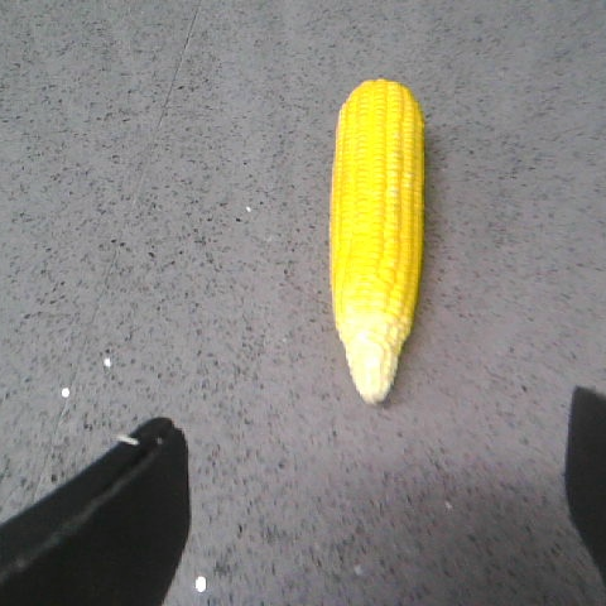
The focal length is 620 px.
the corn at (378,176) target offset from fingertips (centimeters; use signs: + is left and down and forward)	[+0.0, -1.4, +21.3]
